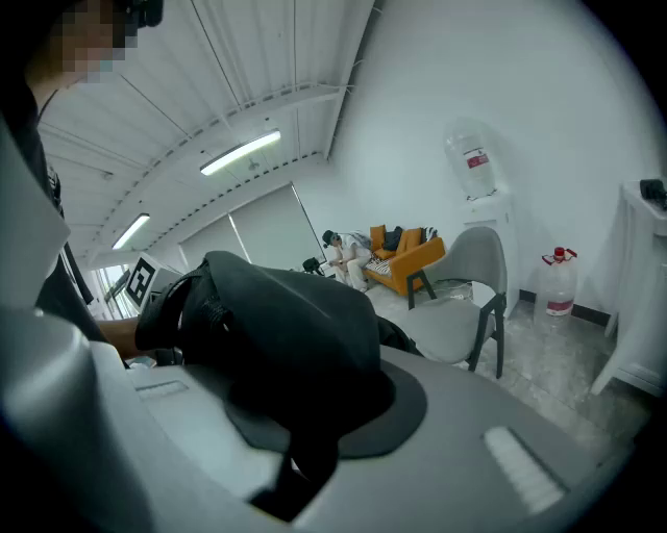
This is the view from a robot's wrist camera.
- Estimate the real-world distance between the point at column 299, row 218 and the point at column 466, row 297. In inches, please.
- 137.7 inches
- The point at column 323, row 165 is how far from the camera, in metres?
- 3.451 metres
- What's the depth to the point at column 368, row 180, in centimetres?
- 238.1 centimetres
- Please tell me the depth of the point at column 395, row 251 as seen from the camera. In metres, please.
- 2.037 metres
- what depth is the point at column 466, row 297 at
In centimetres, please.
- 120.8 centimetres
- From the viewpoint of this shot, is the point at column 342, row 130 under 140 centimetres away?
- no
